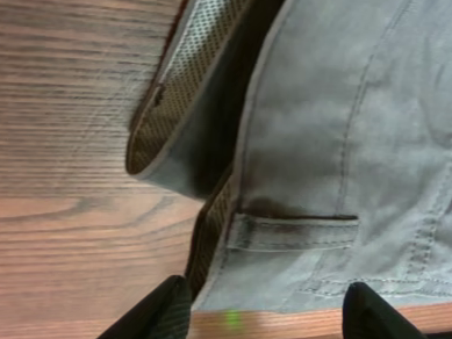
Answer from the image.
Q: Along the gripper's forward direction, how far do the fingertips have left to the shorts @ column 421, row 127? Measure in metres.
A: around 0.072 metres
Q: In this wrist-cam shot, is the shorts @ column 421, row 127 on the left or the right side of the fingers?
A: right
